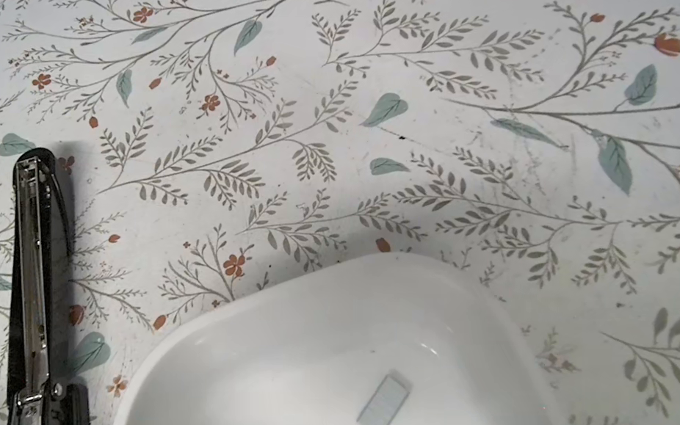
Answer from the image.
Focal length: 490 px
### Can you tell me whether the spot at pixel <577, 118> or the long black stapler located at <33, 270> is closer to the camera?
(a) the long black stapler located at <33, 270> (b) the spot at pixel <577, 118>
a

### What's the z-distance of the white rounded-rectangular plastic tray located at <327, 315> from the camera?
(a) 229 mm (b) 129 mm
a

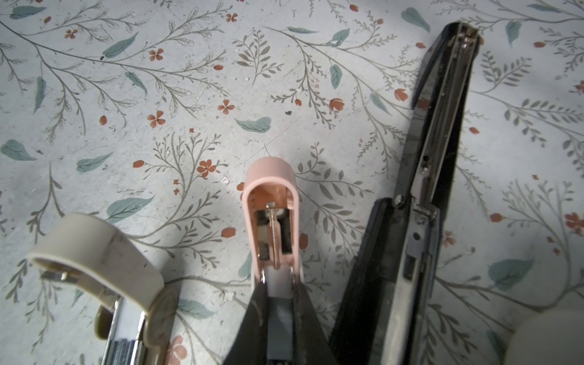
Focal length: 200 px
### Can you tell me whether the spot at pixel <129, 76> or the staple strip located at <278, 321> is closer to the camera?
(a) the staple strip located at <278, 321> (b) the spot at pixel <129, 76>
a

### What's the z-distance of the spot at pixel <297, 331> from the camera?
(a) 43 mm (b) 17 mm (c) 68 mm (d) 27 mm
c

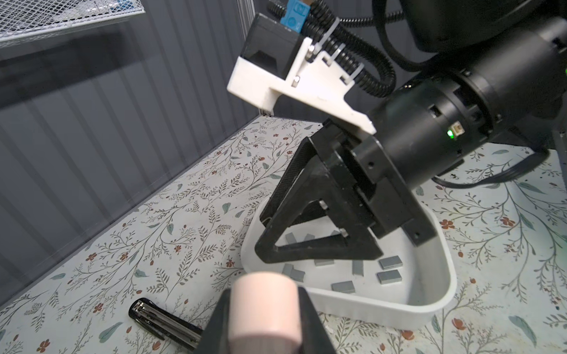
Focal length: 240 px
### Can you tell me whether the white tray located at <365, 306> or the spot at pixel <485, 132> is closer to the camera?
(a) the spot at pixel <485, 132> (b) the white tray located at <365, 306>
a

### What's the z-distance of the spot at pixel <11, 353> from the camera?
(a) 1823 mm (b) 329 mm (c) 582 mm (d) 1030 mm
b

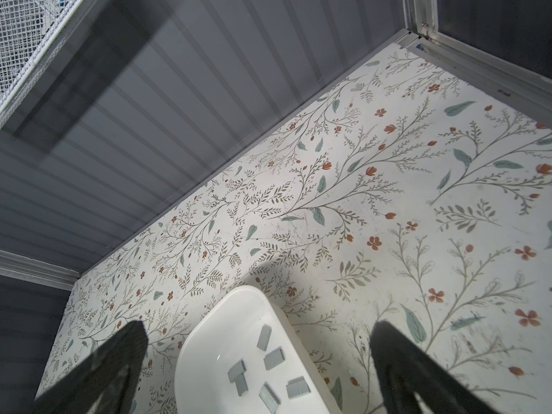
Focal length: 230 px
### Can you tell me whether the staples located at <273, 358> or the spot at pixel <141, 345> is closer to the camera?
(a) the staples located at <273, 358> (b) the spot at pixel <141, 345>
b

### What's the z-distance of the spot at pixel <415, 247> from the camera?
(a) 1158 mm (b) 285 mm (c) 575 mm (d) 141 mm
b

